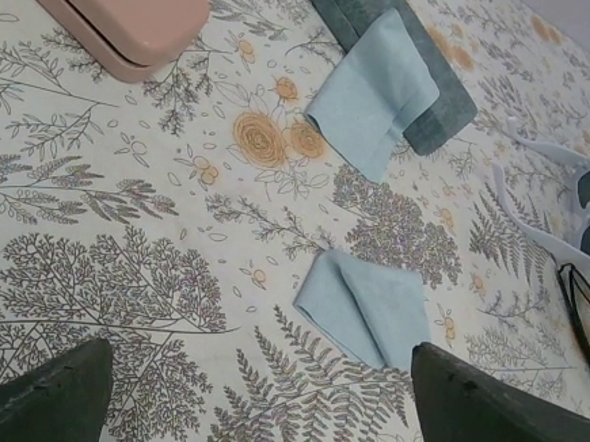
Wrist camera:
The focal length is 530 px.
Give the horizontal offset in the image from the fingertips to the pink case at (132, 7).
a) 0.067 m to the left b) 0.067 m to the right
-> a) 0.067 m to the left
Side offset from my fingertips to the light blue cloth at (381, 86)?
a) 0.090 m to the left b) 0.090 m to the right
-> b) 0.090 m to the right
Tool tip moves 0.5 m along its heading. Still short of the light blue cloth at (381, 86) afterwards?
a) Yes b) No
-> b) No
